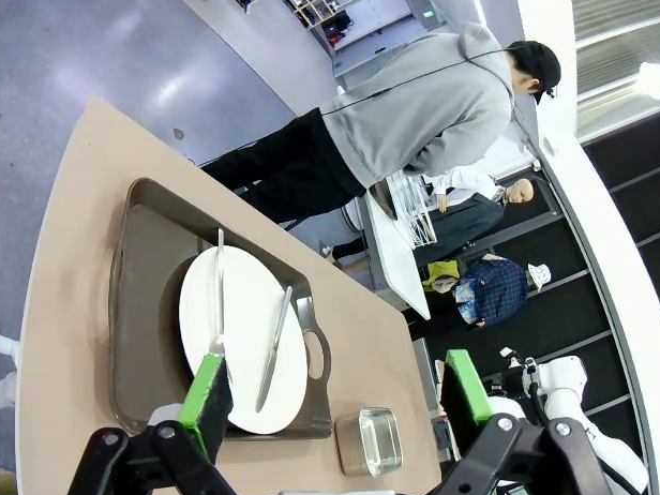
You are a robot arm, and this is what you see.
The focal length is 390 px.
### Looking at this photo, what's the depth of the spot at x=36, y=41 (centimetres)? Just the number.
111.2

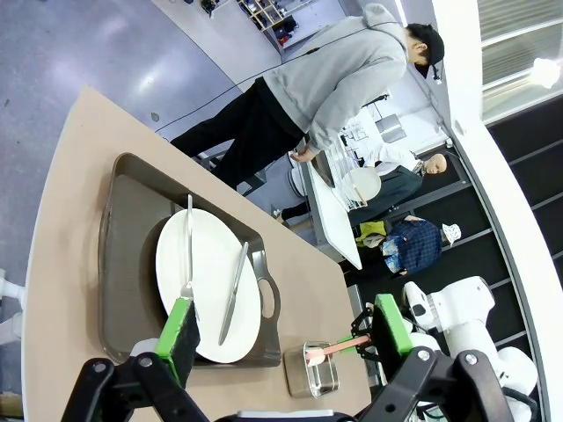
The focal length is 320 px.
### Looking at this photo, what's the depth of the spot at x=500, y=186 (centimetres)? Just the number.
359.0

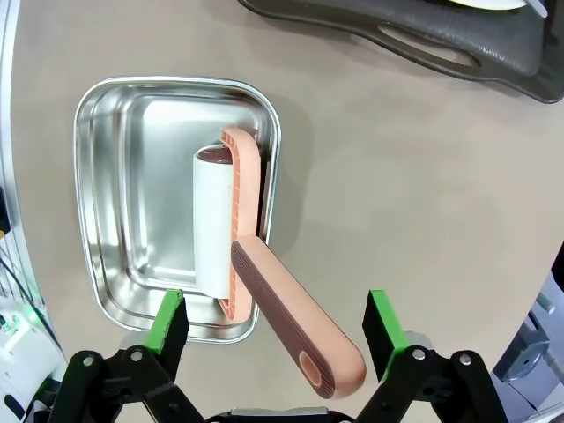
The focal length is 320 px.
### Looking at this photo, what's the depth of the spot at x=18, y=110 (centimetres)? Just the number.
20.0

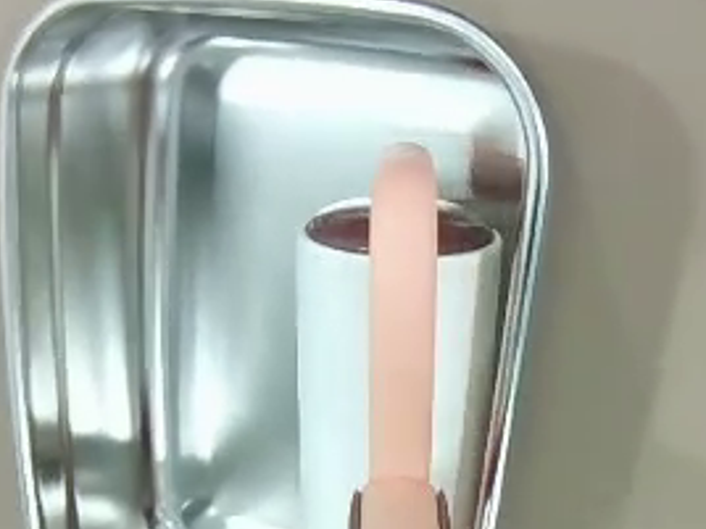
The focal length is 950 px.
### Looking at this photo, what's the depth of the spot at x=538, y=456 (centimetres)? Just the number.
24.6

